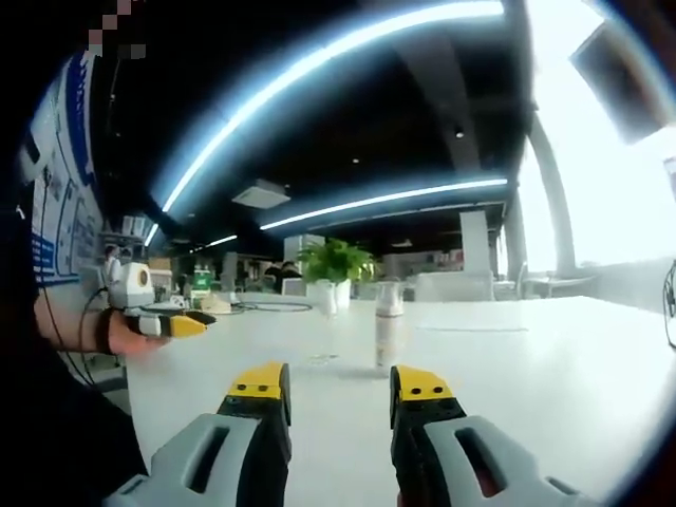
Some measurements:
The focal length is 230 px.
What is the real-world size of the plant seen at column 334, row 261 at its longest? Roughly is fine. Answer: About 33 cm.
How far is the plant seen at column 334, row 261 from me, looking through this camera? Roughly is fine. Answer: I'd say 96 cm.
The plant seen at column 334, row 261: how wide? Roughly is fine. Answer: Around 19 cm, I'd say.
